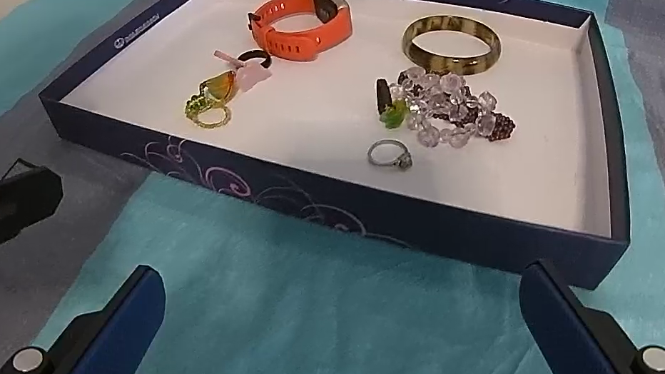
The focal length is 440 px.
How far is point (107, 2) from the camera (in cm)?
39.7
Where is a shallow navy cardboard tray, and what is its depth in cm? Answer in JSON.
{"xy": [504, 244], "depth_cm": 14.1}
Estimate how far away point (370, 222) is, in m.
0.160
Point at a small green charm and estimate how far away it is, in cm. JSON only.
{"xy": [393, 115], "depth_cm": 20.8}
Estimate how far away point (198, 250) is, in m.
0.170
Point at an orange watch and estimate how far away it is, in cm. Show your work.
Location: (322, 2)
Endpoints: (261, 47), (344, 0)
Apparent size = √((344 − 261)² + (47 − 0)²) = 95 px
Real size ≈ 6.1 cm
Depth = focal length × real size / apparent size = 440 × 6.1 / 95 = 28.3 cm
